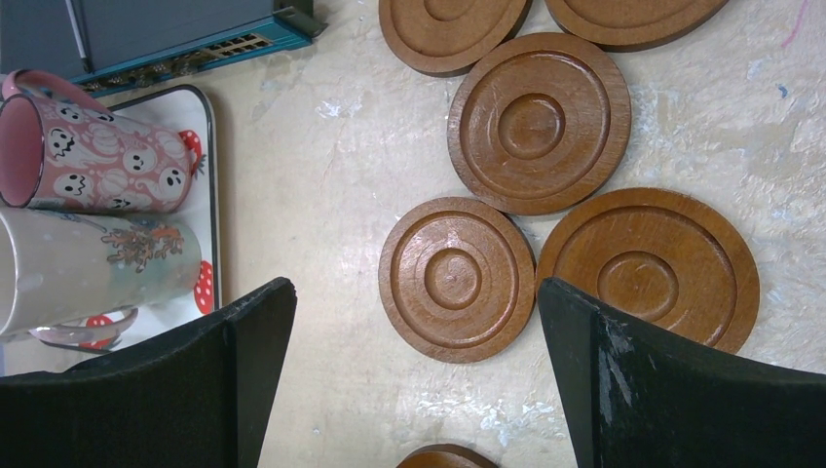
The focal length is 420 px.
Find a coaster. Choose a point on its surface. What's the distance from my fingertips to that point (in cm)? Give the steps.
Where the fingertips would meet: pixel (416, 284), depth ≈ 15.0 cm
Coaster: pixel (541, 109), depth ≈ 25.6 cm
Ahead = object depth − fingertip depth = 25.6 − 15.0 = 10.6 cm
Right of the fingertips ≈ 7.5 cm
Down from the fingertips ≈ -9.5 cm
Distance = √(ahead² + right² + down²) = √(10.6² + 7.5² + (-9.5)²) = 16.1 cm
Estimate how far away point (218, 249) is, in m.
0.374
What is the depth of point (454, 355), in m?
0.279
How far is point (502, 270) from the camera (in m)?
0.265
